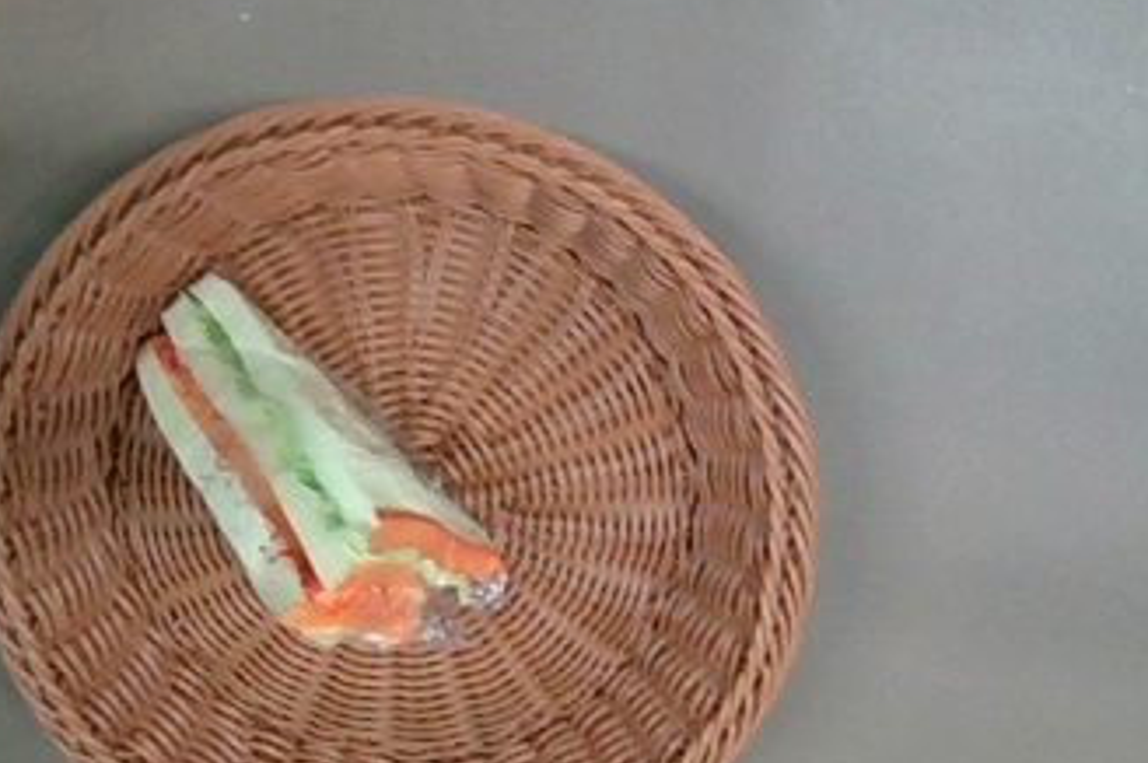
reddish wicker basket pixel ... column 659, row 652
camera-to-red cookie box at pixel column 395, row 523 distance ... not in this picture
wrapped sandwich position in the image ... column 309, row 463
